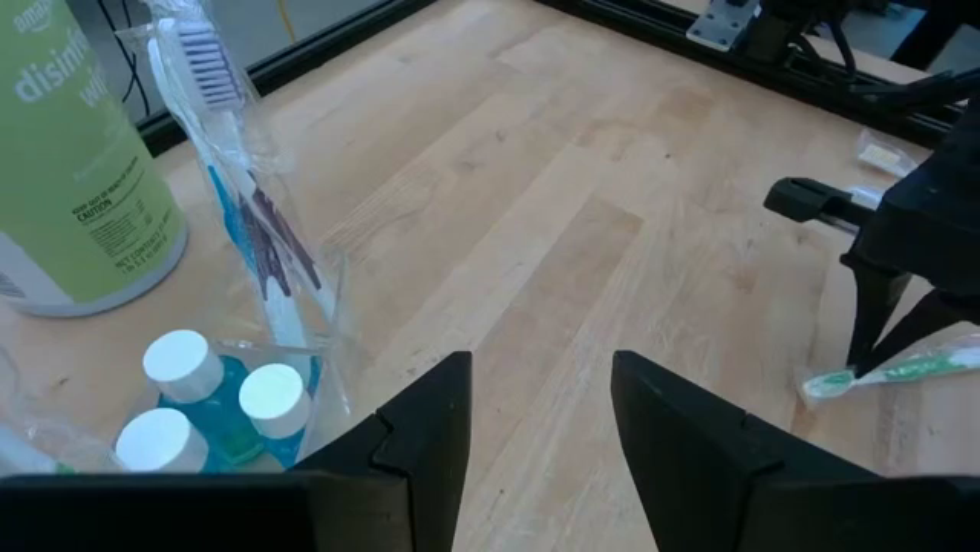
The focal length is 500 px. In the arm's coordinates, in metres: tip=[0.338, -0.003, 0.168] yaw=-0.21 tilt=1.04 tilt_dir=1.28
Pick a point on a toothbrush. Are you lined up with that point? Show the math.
Toothbrush: at (212, 86)
Going straight down, the gripper lands at: (465, 544)
Gap right in the picture ≈ -0.120 m
Gap up in the picture ≈ 0.126 m
Picture right, in the arm's axes = (cos(yaw), sin(yaw)) = (cos(-0.21), sin(-0.21)) = (0.978, -0.208)
Picture up, in the arm's axes = (-sin(yaw), cos(yaw)) = (0.208, 0.978)
Move = gap right × picture right + gap up × picture up = -0.120 × (0.978, -0.208) + 0.126 × (0.208, 0.978) = (-0.091, 0.148) m
Goal = tip + move = (0.338, -0.003) + (-0.091, 0.148) = (0.247, 0.145) m
Length of the move = √((-0.091)² + 0.148²) = 0.174 m
Lined up (within 0.02 m)? 0.174 ≥ 0.02, so no
